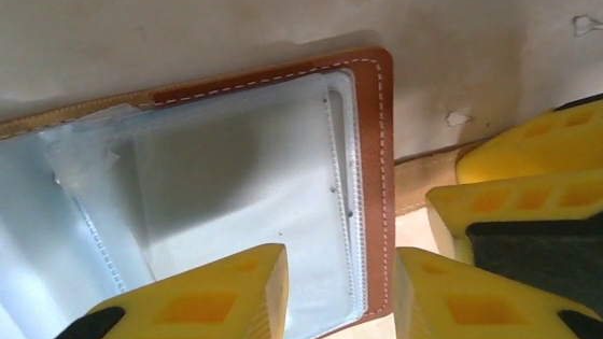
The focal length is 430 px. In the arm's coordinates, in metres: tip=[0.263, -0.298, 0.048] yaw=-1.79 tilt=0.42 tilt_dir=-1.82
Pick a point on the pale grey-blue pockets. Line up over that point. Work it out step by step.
Pale grey-blue pockets: pixel (226, 183)
Going straight down, the gripper lands at: (305, 203)
Gap right in the image ≈ -0.019 m
Gap up in the image ≈ 0.011 m
Image right, in the arm's axes = (cos(yaw), sin(yaw)) = (cos(-1.79), sin(-1.79)) = (-0.217, -0.976)
Image up, in the arm's axes = (-sin(yaw), cos(yaw)) = (0.976, -0.217)
Move = gap right × image right + gap up × image up = -0.019 × (-0.217, -0.976) + 0.011 × (0.976, -0.217) = (0.015, 0.016) m
Goal = tip + move = (0.263, -0.298) + (0.015, 0.016) = (0.278, -0.282) m
Length of the move = √(0.015² + 0.016²) = 0.022 m
Lined up before moving (within 0.02 m)? 0.022 ≥ 0.02, so no
